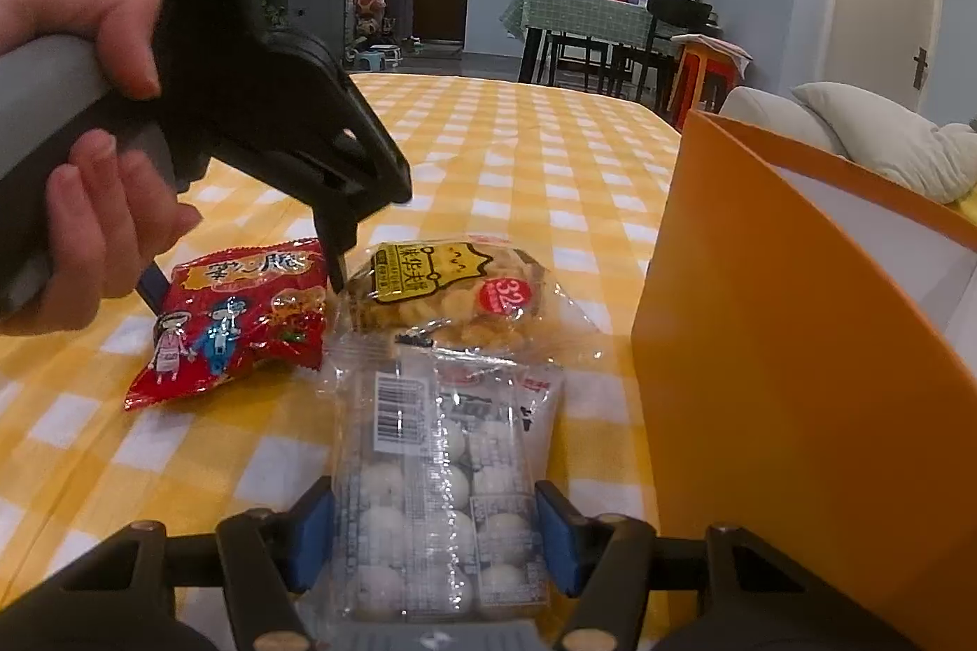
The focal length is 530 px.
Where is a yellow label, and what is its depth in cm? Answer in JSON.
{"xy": [408, 269], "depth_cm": 21.3}
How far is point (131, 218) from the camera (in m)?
0.125
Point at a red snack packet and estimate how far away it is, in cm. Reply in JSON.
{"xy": [241, 307], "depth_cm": 20.0}
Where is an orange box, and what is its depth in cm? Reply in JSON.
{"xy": [820, 329], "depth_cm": 8.4}
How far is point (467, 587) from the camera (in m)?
0.108
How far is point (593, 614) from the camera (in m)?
0.063
